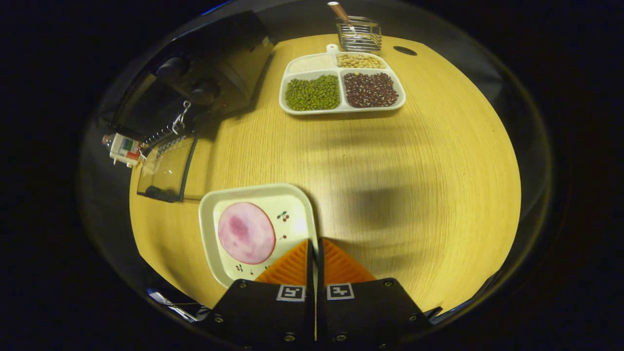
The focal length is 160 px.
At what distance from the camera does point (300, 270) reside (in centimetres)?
9.0

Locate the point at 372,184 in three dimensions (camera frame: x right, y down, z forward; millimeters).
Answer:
(58, 6, 143)

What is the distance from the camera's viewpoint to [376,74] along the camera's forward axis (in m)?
0.152

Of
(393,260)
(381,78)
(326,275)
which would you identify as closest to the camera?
(326,275)

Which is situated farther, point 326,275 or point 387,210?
point 387,210

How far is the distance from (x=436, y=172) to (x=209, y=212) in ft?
0.900

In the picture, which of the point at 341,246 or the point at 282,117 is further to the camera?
the point at 282,117

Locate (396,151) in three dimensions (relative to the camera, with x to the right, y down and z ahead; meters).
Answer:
(0.087, -0.032, 0.143)

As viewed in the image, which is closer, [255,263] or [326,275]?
[326,275]

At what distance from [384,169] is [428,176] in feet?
0.169

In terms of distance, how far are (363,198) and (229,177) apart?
16.2cm

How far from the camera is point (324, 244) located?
0.418 ft

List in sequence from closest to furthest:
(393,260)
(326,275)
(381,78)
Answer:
(326,275) → (393,260) → (381,78)

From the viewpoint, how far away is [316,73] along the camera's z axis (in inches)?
6.68

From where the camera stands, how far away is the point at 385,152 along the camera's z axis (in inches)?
5.73

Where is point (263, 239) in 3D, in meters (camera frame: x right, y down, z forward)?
(-0.053, 0.074, 0.150)

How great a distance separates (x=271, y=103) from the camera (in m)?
0.192

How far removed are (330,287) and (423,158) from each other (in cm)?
15.8

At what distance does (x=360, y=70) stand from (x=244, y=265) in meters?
0.322

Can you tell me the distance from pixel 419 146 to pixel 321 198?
0.411ft

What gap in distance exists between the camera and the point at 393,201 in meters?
0.135

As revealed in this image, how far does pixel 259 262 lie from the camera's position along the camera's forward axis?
14.6 cm

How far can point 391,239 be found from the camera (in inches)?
5.02
